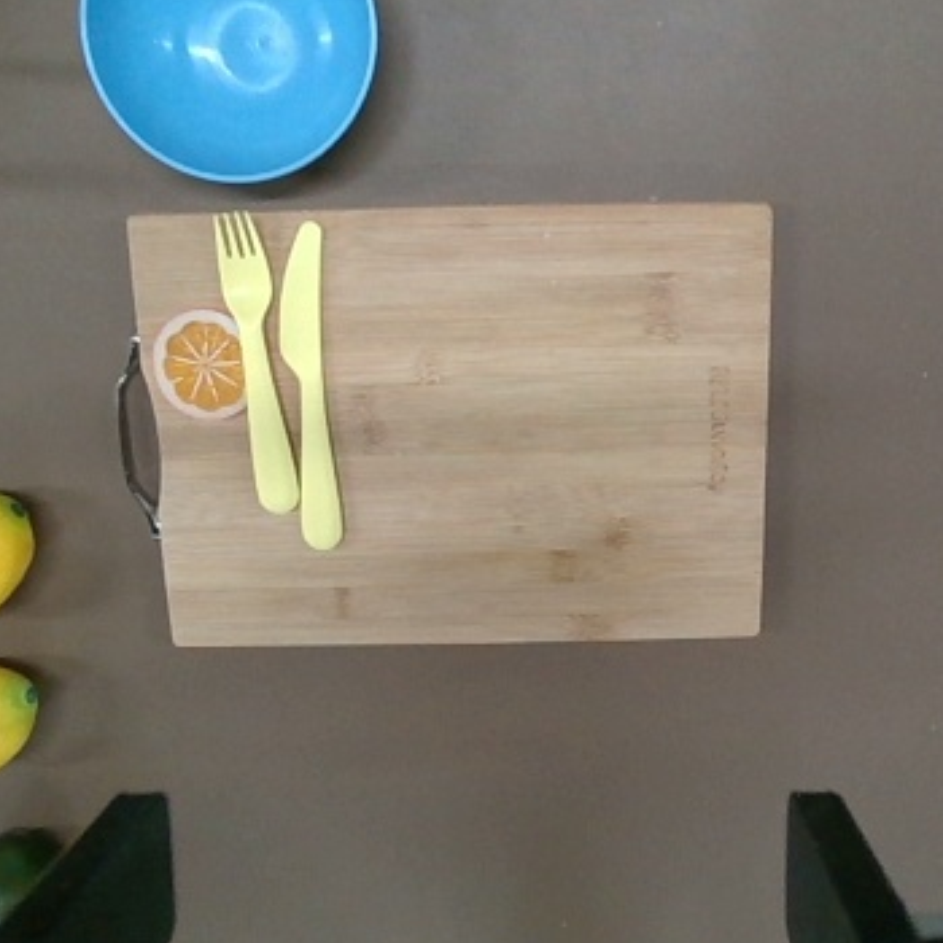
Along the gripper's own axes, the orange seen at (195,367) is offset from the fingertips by 6.8 inches to the left, 2.2 inches up and 15.1 inches forward.
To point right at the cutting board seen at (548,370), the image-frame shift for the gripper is up.
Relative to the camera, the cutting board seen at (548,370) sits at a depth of 21.5 inches.
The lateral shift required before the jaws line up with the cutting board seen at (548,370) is 0.4 inches to the right.
